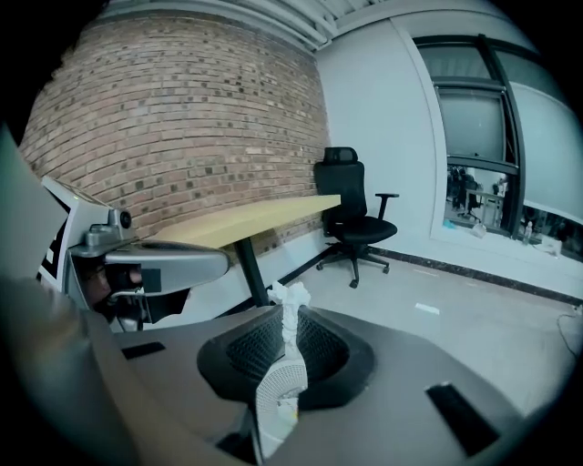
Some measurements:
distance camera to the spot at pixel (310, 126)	110.0cm.
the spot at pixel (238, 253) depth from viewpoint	58.4cm.
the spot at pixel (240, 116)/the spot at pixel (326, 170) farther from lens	The spot at pixel (326, 170).
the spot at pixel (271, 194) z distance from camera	97.7cm.
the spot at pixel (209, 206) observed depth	71.2cm.
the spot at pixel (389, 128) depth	88.9cm.
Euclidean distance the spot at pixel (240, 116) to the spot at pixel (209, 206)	62.8cm.
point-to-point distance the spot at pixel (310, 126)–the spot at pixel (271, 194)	83.6cm.
